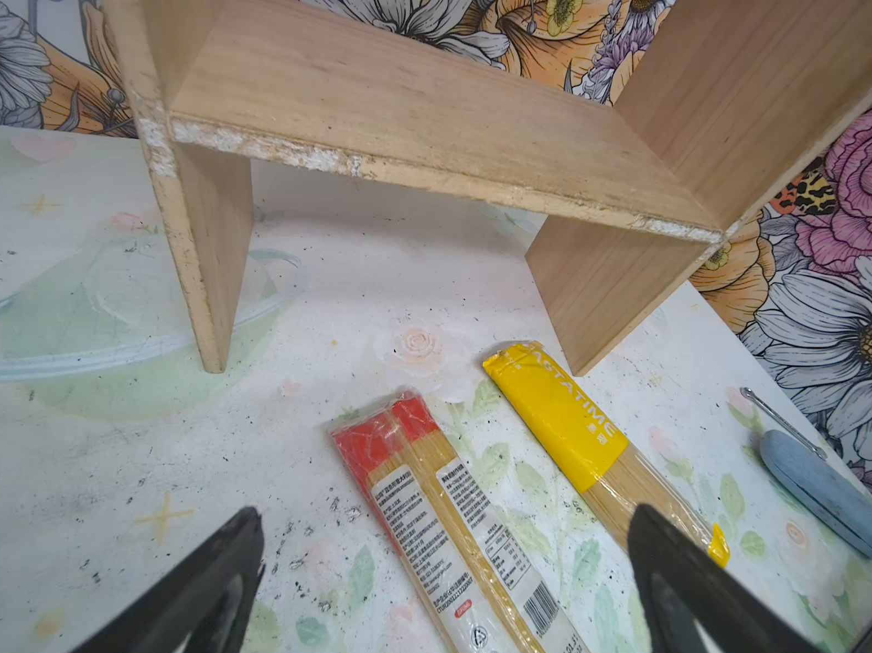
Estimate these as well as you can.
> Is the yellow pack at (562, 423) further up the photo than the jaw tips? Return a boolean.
True.
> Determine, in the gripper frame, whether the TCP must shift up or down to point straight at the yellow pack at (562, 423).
In the gripper's frame, pointing straight at the yellow pack at (562, 423) requires the gripper to move down.
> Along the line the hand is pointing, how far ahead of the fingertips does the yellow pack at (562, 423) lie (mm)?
227 mm forward.
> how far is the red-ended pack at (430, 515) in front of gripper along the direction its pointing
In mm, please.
128 mm along the approach axis.
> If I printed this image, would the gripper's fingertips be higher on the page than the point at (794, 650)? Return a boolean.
True.
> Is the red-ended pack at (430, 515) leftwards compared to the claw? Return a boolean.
True
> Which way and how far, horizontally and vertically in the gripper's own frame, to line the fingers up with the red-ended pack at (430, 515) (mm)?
Move the gripper 11 mm left and 164 mm down.
